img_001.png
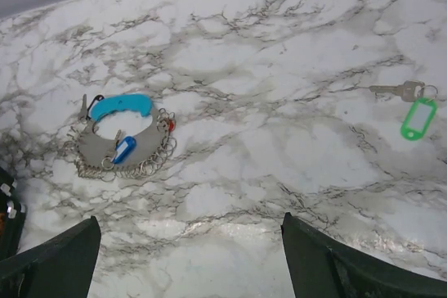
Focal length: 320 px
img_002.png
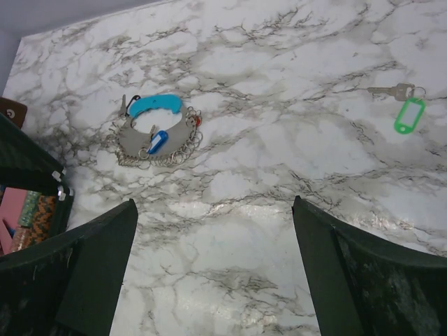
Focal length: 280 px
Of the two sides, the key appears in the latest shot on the right.
